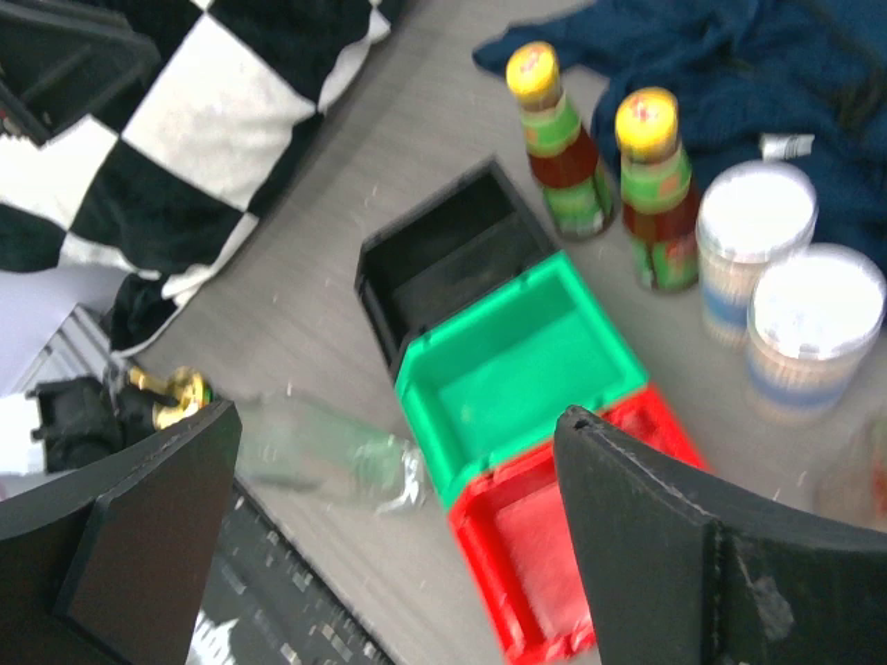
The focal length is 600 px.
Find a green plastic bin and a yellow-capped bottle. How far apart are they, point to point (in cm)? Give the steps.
Green plastic bin: at (525, 356), depth ≈ 51.7 cm
Yellow-capped bottle: at (567, 165), depth ≈ 44.4 cm
Offset in the image plane ≈ 14.5 cm
Depth offset = 51.7 − 44.4 = 7.3 cm
Straight-line distance = √(offset in the image plane² + depth offset²) = √(14.5² + 7.3²) = 16.2 cm
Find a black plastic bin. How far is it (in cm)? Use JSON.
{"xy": [469, 238], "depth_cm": 57.9}
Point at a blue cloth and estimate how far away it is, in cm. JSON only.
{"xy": [840, 69], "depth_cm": 45.8}
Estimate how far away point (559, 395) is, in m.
0.493
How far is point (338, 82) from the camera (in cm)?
71.0
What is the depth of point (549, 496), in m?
0.465
